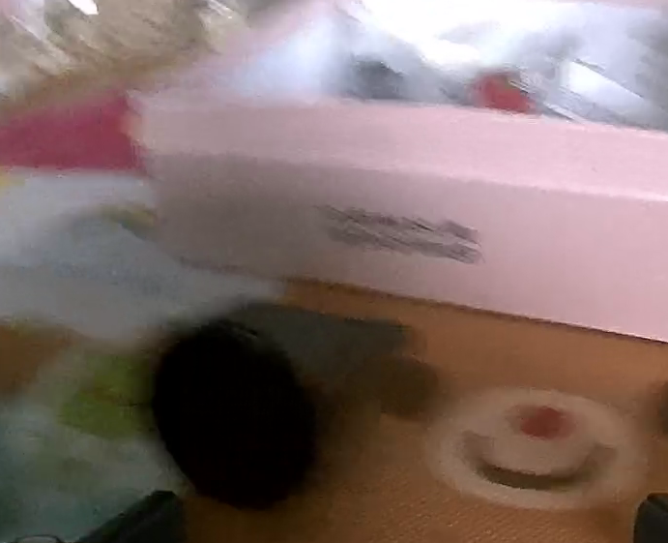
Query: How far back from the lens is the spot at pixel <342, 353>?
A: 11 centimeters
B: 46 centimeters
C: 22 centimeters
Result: C
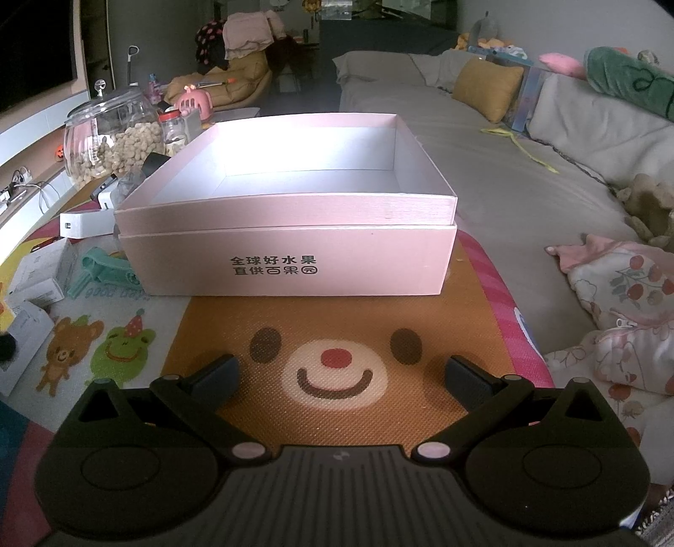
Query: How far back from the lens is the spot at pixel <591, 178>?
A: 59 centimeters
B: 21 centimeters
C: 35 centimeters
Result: A
